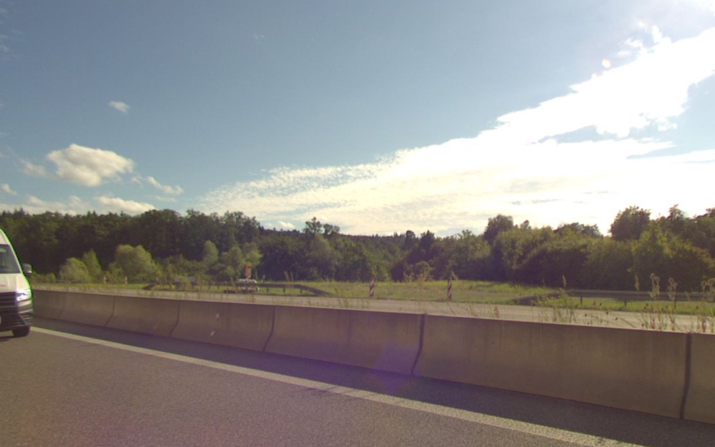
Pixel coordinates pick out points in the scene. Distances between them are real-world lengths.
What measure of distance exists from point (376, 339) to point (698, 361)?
444 centimetres

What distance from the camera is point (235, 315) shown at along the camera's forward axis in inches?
449

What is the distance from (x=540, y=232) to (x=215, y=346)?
47.2m

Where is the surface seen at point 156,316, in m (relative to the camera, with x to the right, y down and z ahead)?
(-4.54, 2.08, 13.80)

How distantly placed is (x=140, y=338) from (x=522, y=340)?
9524 mm

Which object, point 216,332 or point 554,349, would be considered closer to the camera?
point 554,349

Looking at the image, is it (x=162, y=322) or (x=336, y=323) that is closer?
(x=336, y=323)

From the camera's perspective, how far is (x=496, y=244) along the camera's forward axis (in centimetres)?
5788

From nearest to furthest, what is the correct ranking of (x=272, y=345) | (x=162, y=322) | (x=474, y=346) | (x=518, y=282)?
(x=474, y=346) → (x=272, y=345) → (x=162, y=322) → (x=518, y=282)

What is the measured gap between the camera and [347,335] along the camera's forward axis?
9.06m

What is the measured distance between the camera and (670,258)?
3351 cm

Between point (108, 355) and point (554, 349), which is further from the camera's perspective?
point (108, 355)

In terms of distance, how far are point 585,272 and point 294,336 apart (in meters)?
36.6

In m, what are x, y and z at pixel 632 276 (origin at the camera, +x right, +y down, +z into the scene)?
(19.06, 3.55, 38.75)

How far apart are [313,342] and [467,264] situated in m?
60.2

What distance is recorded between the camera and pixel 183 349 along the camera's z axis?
11382 millimetres

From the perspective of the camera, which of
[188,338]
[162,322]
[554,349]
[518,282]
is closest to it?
[554,349]

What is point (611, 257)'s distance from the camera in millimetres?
38483

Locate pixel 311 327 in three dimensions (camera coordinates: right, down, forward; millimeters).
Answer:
(-736, 1676, 9730)

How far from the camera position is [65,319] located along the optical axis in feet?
57.8

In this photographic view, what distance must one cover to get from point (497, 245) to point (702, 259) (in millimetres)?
25039

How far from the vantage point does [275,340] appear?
404 inches

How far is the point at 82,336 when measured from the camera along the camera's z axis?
548 inches
